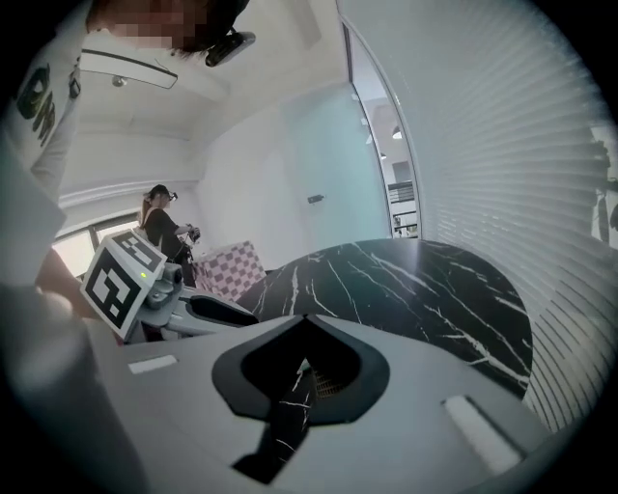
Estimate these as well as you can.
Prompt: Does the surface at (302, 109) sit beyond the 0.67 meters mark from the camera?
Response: yes

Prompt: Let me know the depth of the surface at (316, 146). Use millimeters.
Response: about 1539 millimeters

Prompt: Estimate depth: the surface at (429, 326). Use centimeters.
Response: about 19.6 centimeters

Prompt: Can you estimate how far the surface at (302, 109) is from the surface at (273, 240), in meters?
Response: about 1.789 meters

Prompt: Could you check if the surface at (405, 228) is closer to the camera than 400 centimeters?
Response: yes

